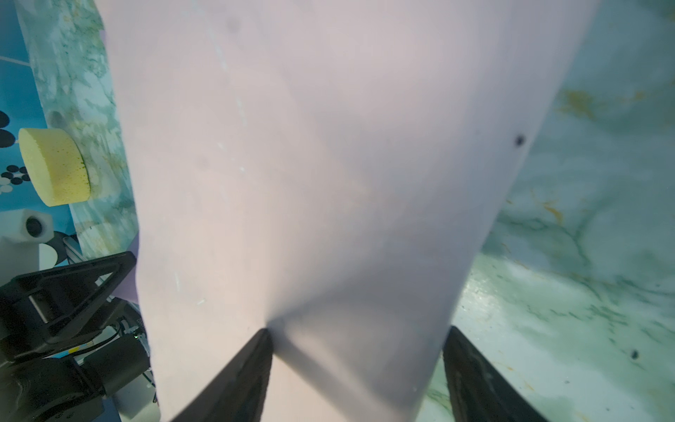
Prompt: is the surface at (229, 347) further away than 16cm from cam
Response: No.

Prompt: Roughly how much farther back than the surface at (174, 224) is the surface at (523, 283) (cm)? Leave out the unit.
Response: 2.5

Prompt: What distance is the surface at (581, 216) from the camera at (cm)? Leave out the unit.
Response: 10.1

Prompt: How much distance separates the camera from the surface at (557, 160) (cm)? Leave out the unit.
Response: 9.9

